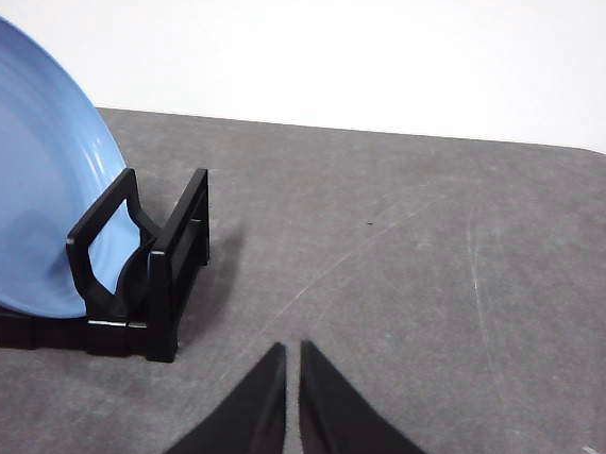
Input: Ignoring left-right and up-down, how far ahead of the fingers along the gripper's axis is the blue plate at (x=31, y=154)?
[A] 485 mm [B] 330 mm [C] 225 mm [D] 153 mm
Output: [C]
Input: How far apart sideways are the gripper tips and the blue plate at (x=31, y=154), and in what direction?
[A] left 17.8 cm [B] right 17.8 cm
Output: [A]
